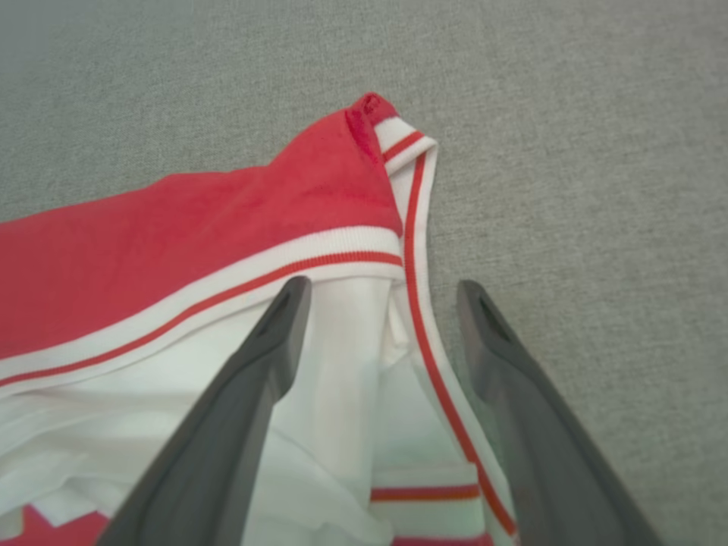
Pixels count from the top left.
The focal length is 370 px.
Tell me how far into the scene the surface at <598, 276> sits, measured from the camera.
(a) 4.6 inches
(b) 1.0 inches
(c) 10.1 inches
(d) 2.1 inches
(a)
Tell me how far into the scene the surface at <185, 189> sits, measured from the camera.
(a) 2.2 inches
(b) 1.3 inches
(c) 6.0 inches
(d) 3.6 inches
(c)
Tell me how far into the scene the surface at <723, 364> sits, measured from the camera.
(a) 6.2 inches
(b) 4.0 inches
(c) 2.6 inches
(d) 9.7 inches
(b)
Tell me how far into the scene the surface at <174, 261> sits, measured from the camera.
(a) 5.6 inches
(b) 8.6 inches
(a)
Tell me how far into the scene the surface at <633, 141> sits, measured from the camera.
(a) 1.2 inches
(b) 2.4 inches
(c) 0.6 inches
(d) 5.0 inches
(d)
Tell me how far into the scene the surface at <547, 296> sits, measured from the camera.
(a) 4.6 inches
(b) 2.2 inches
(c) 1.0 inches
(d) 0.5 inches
(a)
